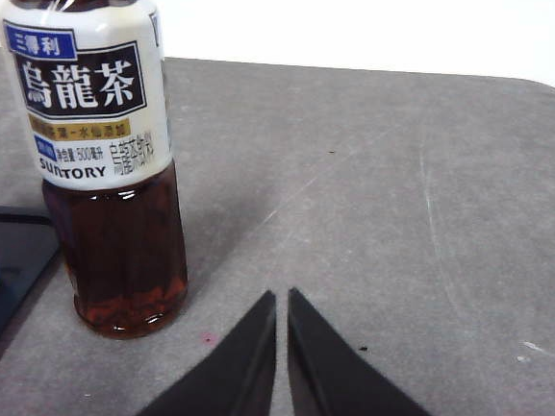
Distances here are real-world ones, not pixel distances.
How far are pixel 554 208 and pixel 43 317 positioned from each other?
16.02 inches

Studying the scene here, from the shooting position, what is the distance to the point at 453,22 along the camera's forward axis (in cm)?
63.8

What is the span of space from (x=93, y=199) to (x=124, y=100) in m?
0.05

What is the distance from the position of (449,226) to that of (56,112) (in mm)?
296

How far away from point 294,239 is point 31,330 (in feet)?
0.58

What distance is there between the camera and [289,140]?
462 millimetres

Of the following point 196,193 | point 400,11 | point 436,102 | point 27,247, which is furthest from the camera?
point 400,11

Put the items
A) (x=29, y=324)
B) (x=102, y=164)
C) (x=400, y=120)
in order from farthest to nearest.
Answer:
1. (x=400, y=120)
2. (x=29, y=324)
3. (x=102, y=164)

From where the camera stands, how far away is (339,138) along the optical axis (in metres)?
0.47

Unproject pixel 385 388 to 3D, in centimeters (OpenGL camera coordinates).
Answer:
(1.8, -3.1, -7.4)

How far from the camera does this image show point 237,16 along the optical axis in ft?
2.10

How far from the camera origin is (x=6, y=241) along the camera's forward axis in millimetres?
300

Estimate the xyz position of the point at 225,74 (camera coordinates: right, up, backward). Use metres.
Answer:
(-0.075, 0.193, -0.622)

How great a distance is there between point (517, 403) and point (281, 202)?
21.4 cm

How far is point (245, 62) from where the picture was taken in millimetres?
671

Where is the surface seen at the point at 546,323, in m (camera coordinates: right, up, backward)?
(0.170, -0.073, -0.275)

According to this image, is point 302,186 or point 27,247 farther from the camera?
point 302,186

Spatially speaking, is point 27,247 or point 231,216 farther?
point 231,216

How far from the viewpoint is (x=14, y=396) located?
214 mm

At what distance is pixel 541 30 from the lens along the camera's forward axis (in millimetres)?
640

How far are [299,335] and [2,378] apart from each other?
0.20 m

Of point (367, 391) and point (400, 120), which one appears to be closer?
point (367, 391)

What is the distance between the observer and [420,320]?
0.890 feet
